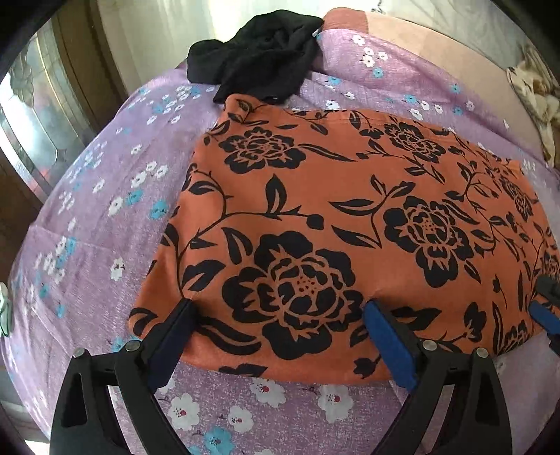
Query: distance camera pixel (425,209)
Tell me briefly.
Result: Its depth is about 0.131 meters.
Query: How far away does the black garment at (259,56) sit from the point where this was shot? Tell me briefly.
Result: I'd say 0.260 meters.
Query: How far away from the viewer does pixel (275,382) sit? Tell me briefly.
Result: Somewhere near 0.104 meters.
Query: Length of the straight line joining pixel (226,336) and the black garment at (259,56)? Tell me briefly.
Result: Close to 0.393 meters.
Query: Say the depth of pixel (383,192). Tell me briefly.
Result: 0.140 meters, roughly.
Query: Any idea how far pixel (280,316) is from pixel (348,72)? Tell me briefly.
Result: Just about 0.445 meters.
Query: Next: pixel (348,72) or pixel (280,316), which is closer to the camera? Tell me briefly.
Result: Pixel (280,316) is in front.
